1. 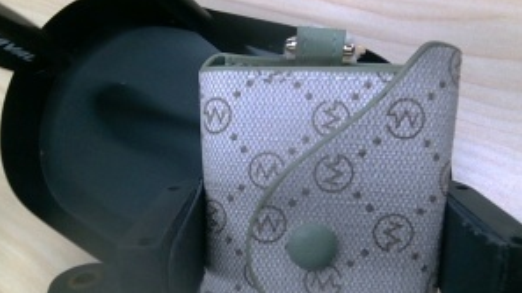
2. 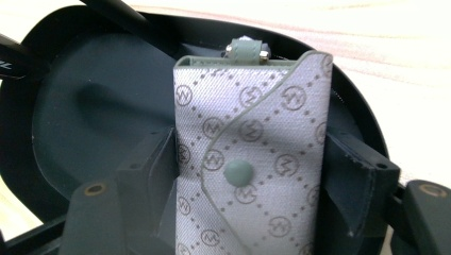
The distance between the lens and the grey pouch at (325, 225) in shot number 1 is 7.8 centimeters.
